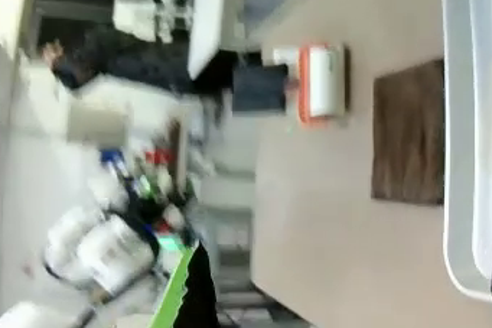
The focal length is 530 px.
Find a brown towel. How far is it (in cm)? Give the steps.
Position in the image: (407, 172)
Endpoints: (408, 68), (408, 203)
Size in the image = 203 - 68 = 135 px
Actual size ≈ 15.8 cm
Depth = focal length · actual size / size in the image = 530 · 15.8 / 135 = 62.0 cm
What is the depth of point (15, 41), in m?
5.688
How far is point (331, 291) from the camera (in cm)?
76.1
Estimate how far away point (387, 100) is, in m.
0.647
